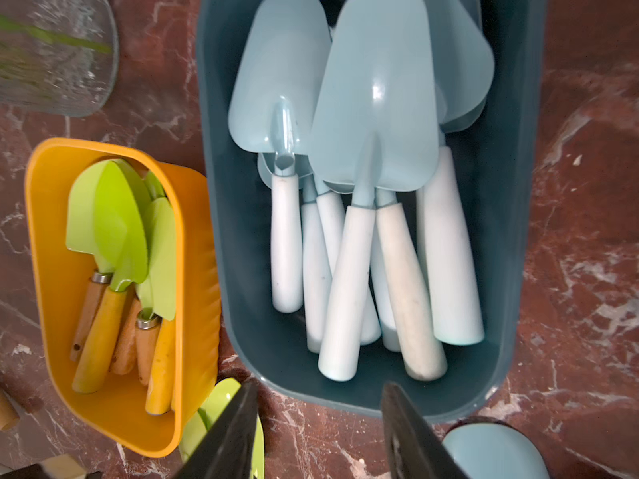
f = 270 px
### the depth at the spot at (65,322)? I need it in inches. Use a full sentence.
From where the picture was taken, the spot at (65,322) is about 10.5 inches away.

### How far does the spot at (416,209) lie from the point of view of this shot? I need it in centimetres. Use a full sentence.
In this image, the depth of the spot at (416,209) is roughly 16.9 centimetres.

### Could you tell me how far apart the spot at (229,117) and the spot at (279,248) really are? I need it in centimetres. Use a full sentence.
The spot at (229,117) and the spot at (279,248) sit about 8.6 centimetres from each other.

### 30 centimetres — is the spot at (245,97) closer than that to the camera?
Yes.

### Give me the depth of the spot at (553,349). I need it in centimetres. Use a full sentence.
In camera coordinates, the spot at (553,349) has a depth of 18.2 centimetres.

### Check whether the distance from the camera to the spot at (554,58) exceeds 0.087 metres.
Yes.

